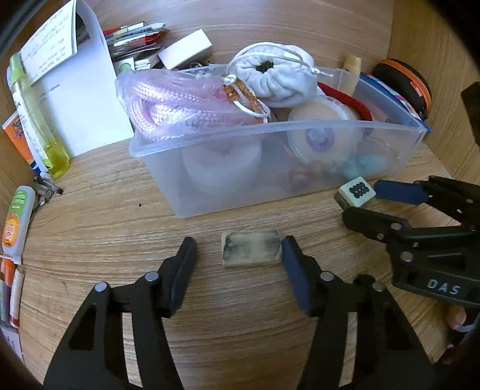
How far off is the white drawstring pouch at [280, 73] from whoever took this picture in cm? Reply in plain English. It's 10.9 cm away.
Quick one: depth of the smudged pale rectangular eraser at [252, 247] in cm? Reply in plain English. It's about 11.6 cm away.
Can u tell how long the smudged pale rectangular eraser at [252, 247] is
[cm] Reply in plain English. Best guess, 3.9 cm.
